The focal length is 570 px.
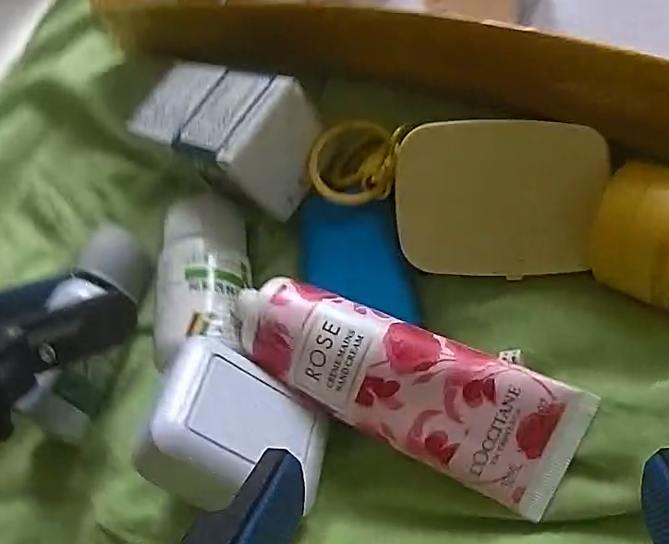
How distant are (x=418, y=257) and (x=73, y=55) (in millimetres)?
240

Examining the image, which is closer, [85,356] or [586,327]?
[586,327]

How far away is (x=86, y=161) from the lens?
0.249 m

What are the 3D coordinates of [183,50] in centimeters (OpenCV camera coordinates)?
(-7.4, -10.1, 24.4)

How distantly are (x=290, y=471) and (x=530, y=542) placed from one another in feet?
0.248

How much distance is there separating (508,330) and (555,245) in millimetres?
29

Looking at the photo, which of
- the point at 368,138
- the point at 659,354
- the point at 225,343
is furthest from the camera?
the point at 368,138

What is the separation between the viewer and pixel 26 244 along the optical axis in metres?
0.244

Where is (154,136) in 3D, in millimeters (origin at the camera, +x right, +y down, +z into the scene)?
(-66, -48, 195)

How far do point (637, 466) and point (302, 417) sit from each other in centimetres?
9.2

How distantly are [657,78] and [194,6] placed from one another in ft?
0.562

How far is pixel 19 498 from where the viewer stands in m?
0.187

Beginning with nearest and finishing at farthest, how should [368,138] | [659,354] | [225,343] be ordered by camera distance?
[659,354] < [225,343] < [368,138]

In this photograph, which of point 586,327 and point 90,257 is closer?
point 586,327

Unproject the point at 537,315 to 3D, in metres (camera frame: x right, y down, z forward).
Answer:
(0.058, 0.012, 0.156)

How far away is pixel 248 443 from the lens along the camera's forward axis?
144mm

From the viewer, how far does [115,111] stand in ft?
0.808

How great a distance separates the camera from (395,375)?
0.474 ft

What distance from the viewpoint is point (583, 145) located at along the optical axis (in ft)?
0.489

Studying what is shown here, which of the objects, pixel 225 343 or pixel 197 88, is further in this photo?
pixel 197 88

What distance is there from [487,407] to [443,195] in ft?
0.205

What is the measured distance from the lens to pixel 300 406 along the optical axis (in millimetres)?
158

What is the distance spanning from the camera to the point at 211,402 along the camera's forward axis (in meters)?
0.143
